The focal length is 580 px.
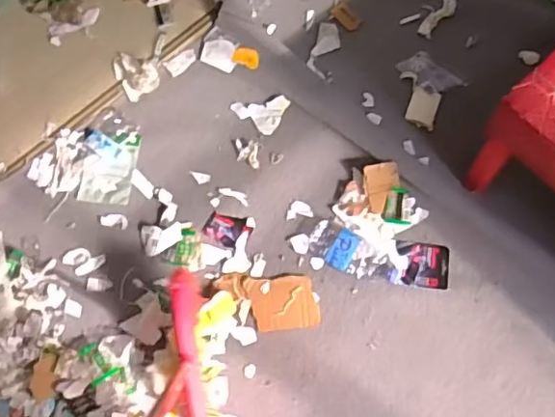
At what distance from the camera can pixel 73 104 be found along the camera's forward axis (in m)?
1.391

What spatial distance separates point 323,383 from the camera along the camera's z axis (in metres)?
1.181

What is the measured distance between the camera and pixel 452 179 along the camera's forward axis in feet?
4.339

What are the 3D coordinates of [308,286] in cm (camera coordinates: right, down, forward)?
(6.7, 16.6, 124.2)

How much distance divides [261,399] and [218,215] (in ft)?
1.322

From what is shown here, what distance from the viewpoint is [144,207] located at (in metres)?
1.309

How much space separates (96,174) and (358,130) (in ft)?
1.987

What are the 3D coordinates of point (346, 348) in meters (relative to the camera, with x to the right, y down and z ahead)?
(0.143, 0.291, 1.202)

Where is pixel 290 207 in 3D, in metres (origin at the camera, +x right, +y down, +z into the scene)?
(0.030, -0.003, 1.306)

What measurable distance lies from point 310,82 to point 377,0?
291mm

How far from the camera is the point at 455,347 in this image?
3.905 ft

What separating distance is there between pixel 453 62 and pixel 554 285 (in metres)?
0.582

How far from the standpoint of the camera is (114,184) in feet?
4.337

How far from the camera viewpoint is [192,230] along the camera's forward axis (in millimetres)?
1286

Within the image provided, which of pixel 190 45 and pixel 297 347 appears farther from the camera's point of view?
pixel 190 45

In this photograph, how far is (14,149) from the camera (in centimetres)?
135.4

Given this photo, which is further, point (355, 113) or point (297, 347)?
point (355, 113)

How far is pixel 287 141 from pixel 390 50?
0.355 m

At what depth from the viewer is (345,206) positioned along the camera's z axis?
4.250 ft

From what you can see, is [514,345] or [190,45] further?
[190,45]

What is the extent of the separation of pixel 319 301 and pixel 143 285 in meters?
0.373
